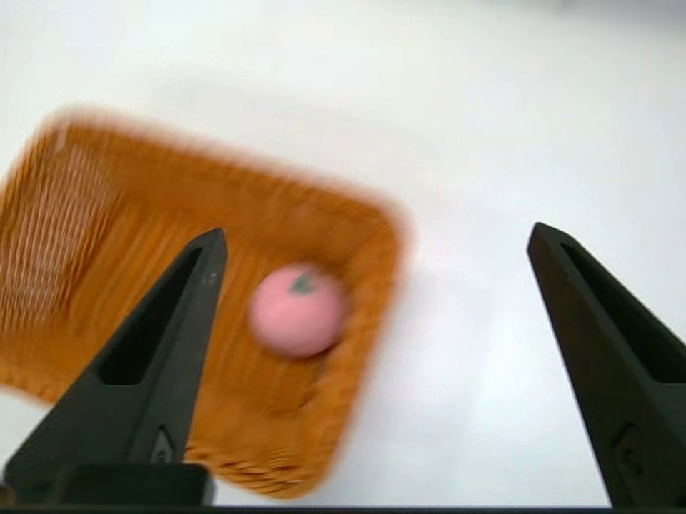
- measured depth of the spot at pixel (453, 482): 32 centimeters
- camera proximity the spot at pixel (349, 161) vs the spot at pixel (280, 203): The spot at pixel (280, 203)
- camera-to-spot at pixel (326, 353) distance: 35 centimeters
- 3D distance between the spot at pixel (536, 386) and the spot at pixel (682, 217): 19 centimeters
- lens-to-spot at pixel (682, 217) distance: 38 centimeters
- viewer distance to the spot at pixel (446, 270): 38 centimeters
